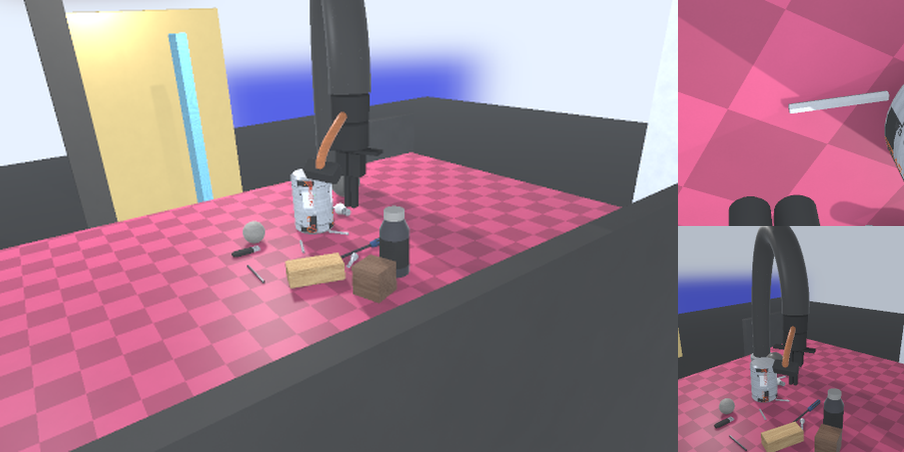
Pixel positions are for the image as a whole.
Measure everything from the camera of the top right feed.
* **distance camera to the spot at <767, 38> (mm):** 164
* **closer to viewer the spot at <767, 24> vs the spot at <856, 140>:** spot at <767, 24>
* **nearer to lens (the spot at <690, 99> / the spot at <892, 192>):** spot at <690, 99>
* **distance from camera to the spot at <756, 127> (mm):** 188
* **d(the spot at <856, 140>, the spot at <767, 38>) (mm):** 65
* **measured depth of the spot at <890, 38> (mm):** 172
